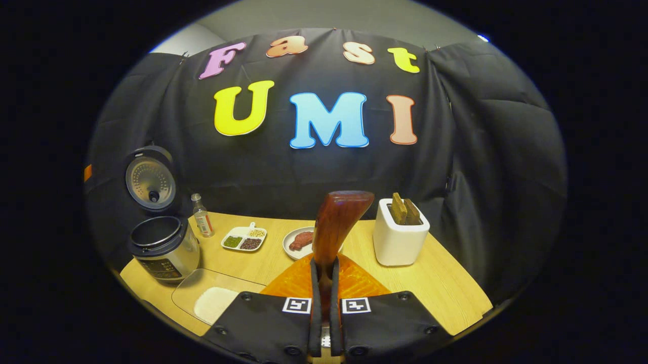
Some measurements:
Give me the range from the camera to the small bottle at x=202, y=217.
48.3 centimetres.
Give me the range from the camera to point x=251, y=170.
72.0 centimetres.
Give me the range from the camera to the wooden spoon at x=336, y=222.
9.7 centimetres.
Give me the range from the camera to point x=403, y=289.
29.0 centimetres.
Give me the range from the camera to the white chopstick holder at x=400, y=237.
33.9 centimetres.
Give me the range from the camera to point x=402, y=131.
71.9 centimetres.
